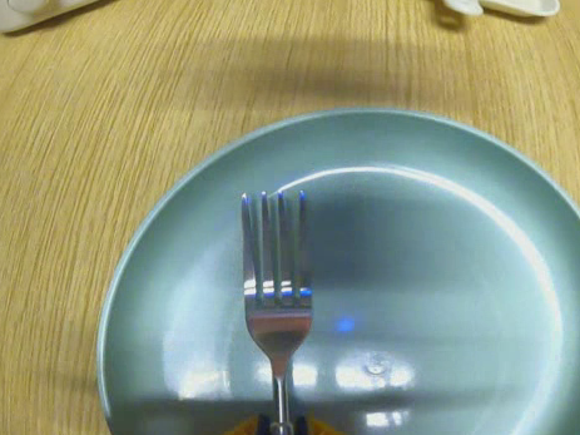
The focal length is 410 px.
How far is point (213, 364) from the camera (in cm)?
16.7
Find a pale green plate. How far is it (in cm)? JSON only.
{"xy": [460, 351], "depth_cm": 16.4}
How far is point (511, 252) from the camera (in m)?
0.165
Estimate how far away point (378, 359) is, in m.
0.166
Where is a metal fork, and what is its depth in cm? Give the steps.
Location: (277, 276)
Edge pixels: (248, 327), (309, 326)
Size in pixels = √((309 − 248)² + (327 − 326)²) = 61 px
True size ≈ 2.3 cm
Distance from the camera = focal length × true size / size in pixels = 410 × 2.3 / 61 = 15.5 cm
